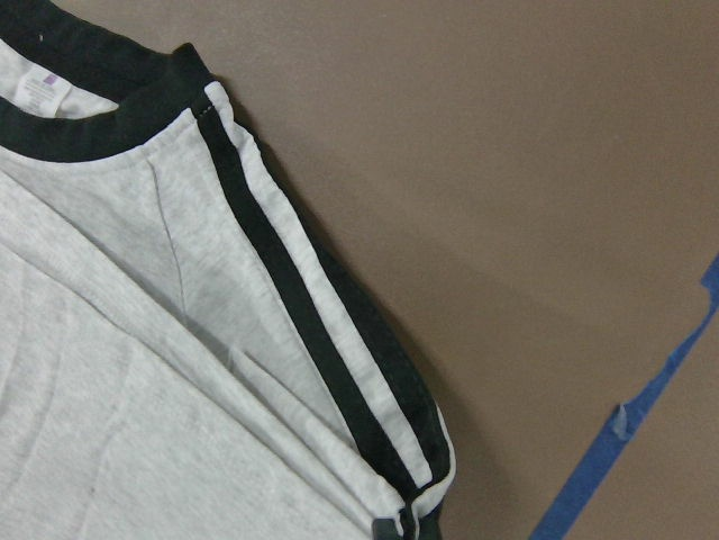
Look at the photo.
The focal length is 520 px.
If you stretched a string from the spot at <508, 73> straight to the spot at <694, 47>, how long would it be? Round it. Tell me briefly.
7 cm or so.
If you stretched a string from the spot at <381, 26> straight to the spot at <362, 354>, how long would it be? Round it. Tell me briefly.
13 cm or so.
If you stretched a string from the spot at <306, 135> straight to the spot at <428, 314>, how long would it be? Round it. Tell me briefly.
9 cm or so.
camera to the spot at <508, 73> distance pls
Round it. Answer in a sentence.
It's roughly 20 cm from the lens.
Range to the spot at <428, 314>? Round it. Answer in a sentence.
It's 21 cm away.
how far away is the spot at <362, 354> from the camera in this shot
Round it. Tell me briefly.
Estimated at 21 cm.
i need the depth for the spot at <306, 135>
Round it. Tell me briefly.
Around 22 cm.
